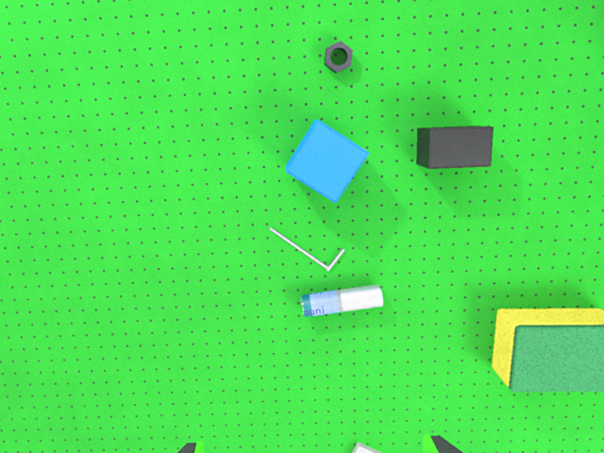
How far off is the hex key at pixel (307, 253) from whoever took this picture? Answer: 391 mm.
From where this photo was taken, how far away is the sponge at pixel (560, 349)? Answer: 379 mm.
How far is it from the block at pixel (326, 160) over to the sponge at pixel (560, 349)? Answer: 236 mm.
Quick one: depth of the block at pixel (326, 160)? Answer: 334 mm.
